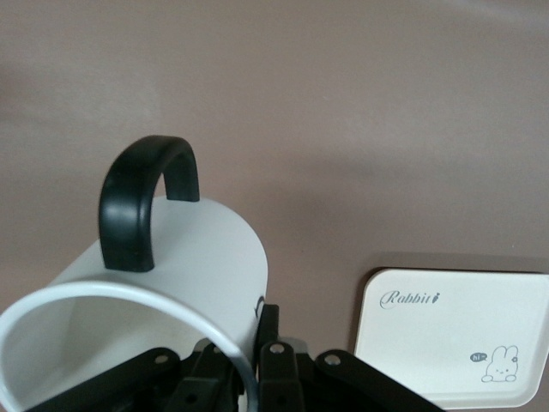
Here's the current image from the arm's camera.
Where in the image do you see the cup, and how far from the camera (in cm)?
(196, 257), 13.0 cm
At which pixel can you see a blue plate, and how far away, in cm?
Blue plate not found
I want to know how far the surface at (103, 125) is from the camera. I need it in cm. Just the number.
36.6
